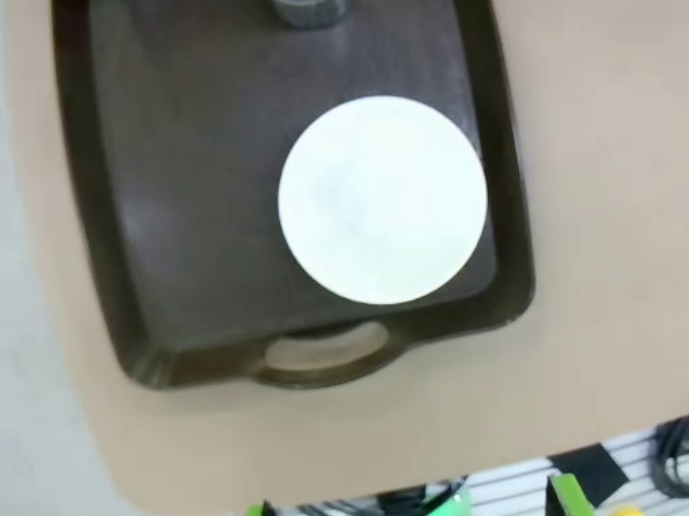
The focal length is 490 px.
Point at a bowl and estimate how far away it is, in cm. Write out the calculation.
Position in the image: (383, 201)
Edges: (277, 200), (487, 200)
Size in the image = 487 - 277 = 210 px
Real size ~ 11.4 cm
Depth = focal length * real size / size in the image = 490 * 11.4 / 210 = 26.6 cm
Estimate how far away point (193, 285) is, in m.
0.320
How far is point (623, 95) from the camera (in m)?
0.305
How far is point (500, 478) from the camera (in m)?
0.550
